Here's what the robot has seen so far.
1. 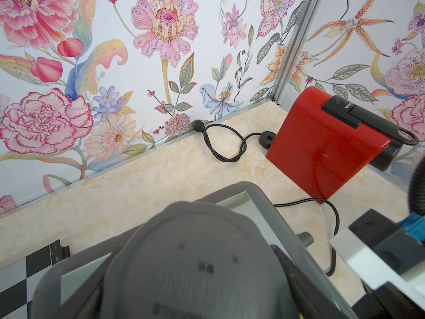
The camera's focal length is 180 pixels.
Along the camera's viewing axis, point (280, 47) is 63.8cm out.
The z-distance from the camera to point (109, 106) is 38.0cm.
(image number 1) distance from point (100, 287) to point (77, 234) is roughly 38.9cm
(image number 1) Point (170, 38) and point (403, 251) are 45.1cm apart.
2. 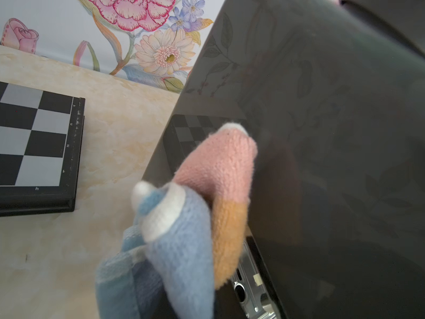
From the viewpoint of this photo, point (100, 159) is 26.5cm away.
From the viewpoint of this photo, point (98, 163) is 26.1cm away.
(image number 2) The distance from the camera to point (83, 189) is 23.2cm.
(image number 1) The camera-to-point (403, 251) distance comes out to 14.0cm.
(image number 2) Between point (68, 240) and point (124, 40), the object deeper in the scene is point (124, 40).
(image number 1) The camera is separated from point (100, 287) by 6.6cm.
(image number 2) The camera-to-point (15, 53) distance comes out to 28.0cm.
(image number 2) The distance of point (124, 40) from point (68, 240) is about 36.5cm.
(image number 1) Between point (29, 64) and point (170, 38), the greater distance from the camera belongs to point (170, 38).
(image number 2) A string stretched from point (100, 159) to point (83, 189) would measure 5.1cm.
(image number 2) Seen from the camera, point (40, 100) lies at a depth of 22.5cm.
